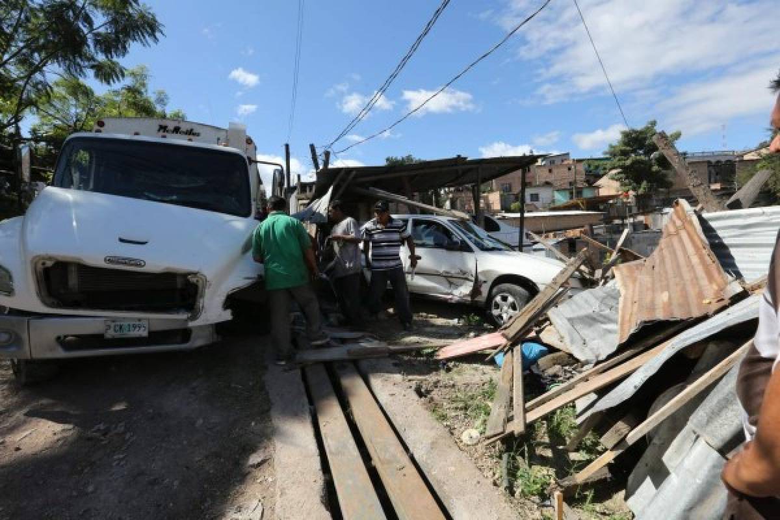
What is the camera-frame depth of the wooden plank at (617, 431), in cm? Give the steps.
Opposite edges: (602, 446), (635, 416)
Physical span parallel to the image plane ≈ 27.6 cm
Apparent span = √((635 - 602)² + (446 - 416)²) = 45 px
Focal length ≈ 450 px
Depth = focal length · physical span / apparent span = 450 · 27.6 / 45 = 276.0 cm
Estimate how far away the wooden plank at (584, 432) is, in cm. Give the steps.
Opposite edges: (602, 411), (567, 451)
Physical span parallel to the image plane ≈ 34.7 cm
Apparent span = √((602 - 567)² + (451 - 411)²) = 53 px
Depth = focal length · physical span / apparent span = 450 · 34.7 / 53 = 294.6 cm
